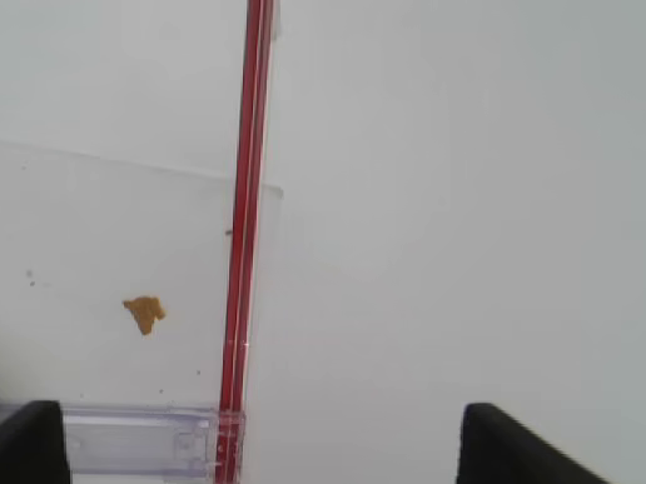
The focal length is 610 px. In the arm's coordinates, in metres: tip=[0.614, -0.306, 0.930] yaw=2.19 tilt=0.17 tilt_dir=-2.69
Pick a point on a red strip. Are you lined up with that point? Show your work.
Red strip: at (258, 21)
Spot straight below the gripper: (250, 277)
Gap right in the picture ~ 0.003 m
Gap up in the picture ~ 0.109 m
Picture right, in the arm's axes = (cos(yaw), sin(yaw)) = (cos(2.19), sin(2.19)) = (-0.580, 0.814)
Picture up, in the arm's axes = (-sin(yaw), cos(yaw)) = (-0.814, -0.580)
Move = gap right * picture right + gap up * picture up = 0.003 * (-0.580, 0.814) + 0.109 * (-0.814, -0.580) = (-0.090, -0.061) m
Target = tip + move = (0.614, -0.306) + (-0.090, -0.061) = (0.524, -0.367) m
Length of the move = sqrt((-0.090)**2 + (-0.061)**2) = 0.109 m
Lined up (within 0.02 m)? 0.109 >= 0.02, so no
